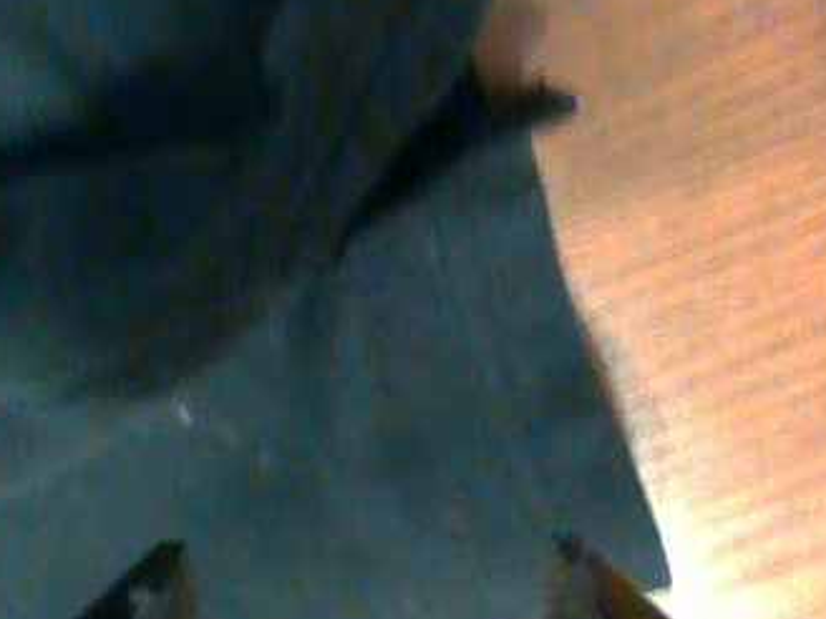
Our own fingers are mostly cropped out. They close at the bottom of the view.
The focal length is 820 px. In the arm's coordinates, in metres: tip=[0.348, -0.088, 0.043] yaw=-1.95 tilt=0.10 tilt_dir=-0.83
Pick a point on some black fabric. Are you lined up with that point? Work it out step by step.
Black fabric: pixel (64, 273)
Where the gripper would land: (350, 394)
Offset right in the image ≈ -0.048 m
Offset up in the image ≈ 0.023 m
Image right, in the arm's axes = (cos(yaw), sin(yaw)) = (cos(-1.95), sin(-1.95)) = (-0.370, -0.929)
Image up, in the arm's axes = (-sin(yaw), cos(yaw)) = (0.929, -0.370)
Move = offset right · image right + offset up · image up = -0.048 · (-0.370, -0.929) + 0.023 · (0.929, -0.370) = (0.039, 0.036) m
Target = tip + move = (0.348, -0.088) + (0.039, 0.036) = (0.387, -0.052) m
Distance to move = √(0.039² + 0.036²) = 0.053 m
Lined up (within 0.02 m)? 0.053 ≥ 0.02, so no
